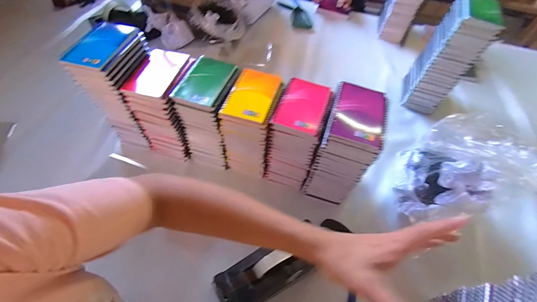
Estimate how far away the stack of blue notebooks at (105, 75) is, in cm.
60.9
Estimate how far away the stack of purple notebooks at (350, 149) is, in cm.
54.9
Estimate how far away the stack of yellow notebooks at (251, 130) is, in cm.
58.3
